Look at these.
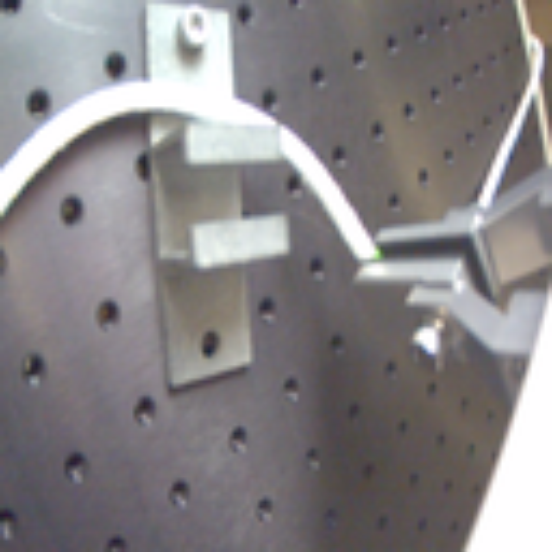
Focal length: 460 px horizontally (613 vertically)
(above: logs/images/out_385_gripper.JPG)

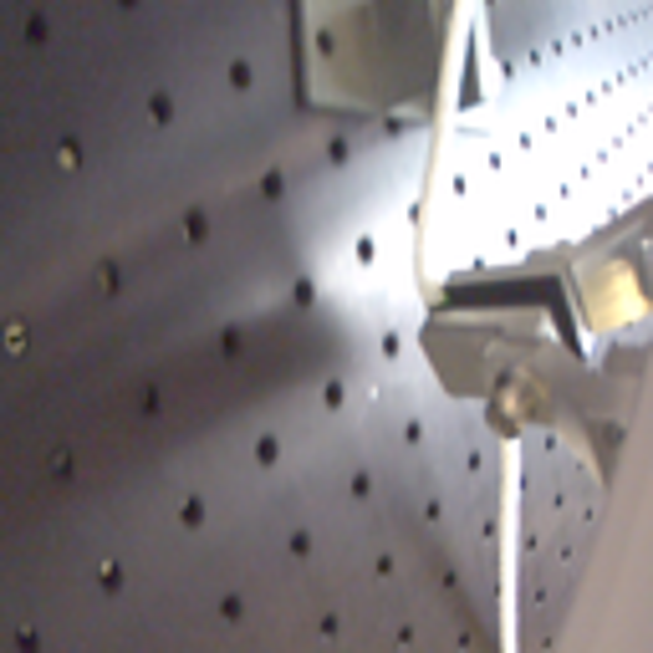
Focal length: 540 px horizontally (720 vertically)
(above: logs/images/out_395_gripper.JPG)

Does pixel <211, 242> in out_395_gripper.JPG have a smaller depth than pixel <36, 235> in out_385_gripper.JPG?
No

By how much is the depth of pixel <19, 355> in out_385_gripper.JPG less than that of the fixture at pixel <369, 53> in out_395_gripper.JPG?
52mm

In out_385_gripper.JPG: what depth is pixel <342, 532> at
180mm

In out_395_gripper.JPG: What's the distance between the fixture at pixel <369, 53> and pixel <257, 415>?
90mm

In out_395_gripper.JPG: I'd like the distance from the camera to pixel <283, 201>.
147mm

